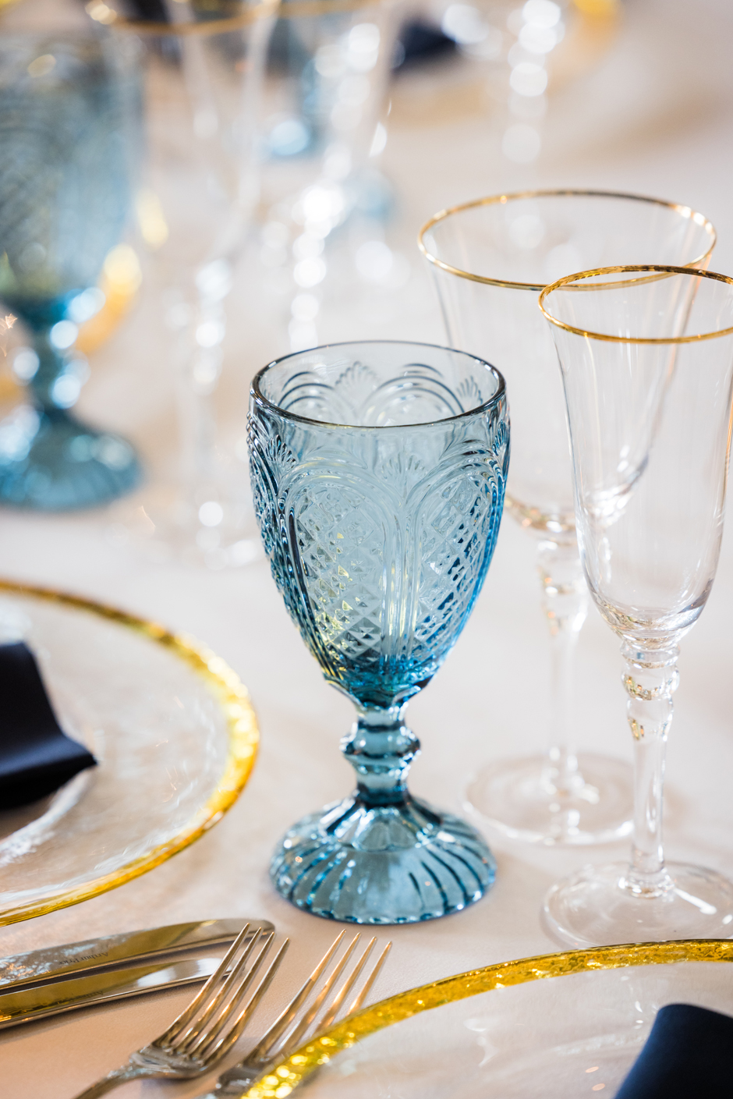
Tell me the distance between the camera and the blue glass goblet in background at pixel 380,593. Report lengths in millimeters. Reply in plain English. From the lens, the blue glass goblet in background at pixel 380,593 is about 552 mm away.
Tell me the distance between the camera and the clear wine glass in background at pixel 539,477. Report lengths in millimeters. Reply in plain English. From the lens, the clear wine glass in background at pixel 539,477 is about 609 mm away.
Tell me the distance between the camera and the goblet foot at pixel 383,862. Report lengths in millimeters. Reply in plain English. From the lens, the goblet foot at pixel 383,862 is about 590 mm away.
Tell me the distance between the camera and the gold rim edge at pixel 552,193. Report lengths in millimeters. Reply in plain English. From the lens, the gold rim edge at pixel 552,193 is about 626 mm away.
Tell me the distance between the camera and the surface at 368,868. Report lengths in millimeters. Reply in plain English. From the lens, the surface at 368,868 is about 587 mm away.
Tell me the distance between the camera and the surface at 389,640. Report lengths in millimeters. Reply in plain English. From the lens, the surface at 389,640 is about 561 mm away.
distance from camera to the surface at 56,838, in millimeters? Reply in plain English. The camera is separated from the surface at 56,838 by 586 mm.
